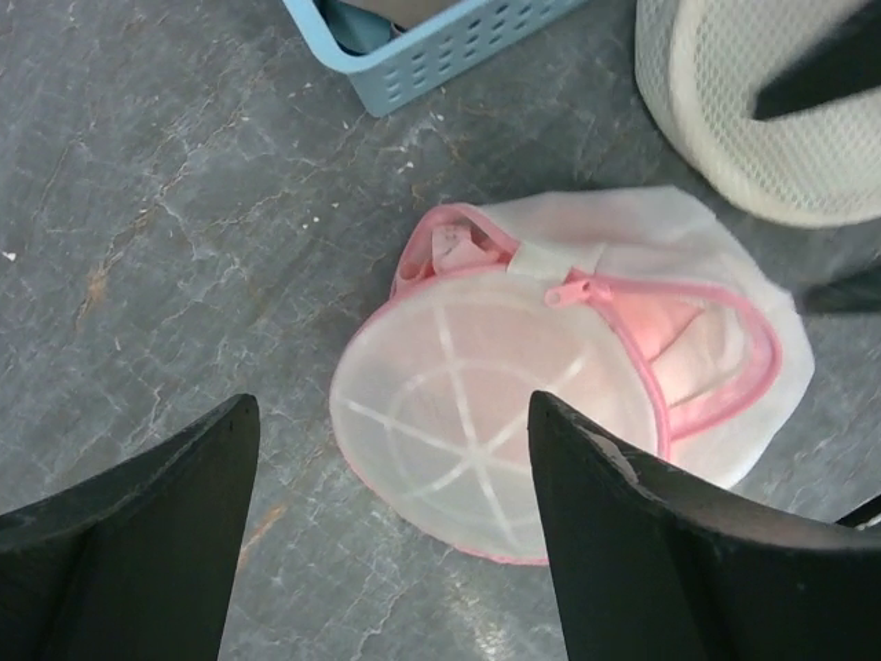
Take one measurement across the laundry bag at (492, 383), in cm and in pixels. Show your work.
Actual span ≈ 20.6 cm
Edge pixels: (340, 445), (761, 274)
Span in the image = √((761 − 340)² + (445 − 274)²) = 454 px
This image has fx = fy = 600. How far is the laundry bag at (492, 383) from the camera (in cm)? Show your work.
Depth = focal length × actual span ÷ span in the image = 600 × 20.6 ÷ 454 = 27.2 cm
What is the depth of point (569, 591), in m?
0.113
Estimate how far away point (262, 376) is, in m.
0.337
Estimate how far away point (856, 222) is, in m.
0.295
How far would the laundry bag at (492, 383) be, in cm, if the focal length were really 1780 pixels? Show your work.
Depth = focal length × actual span ÷ span in the image = 1780 × 20.6 ÷ 454 = 80.8 cm
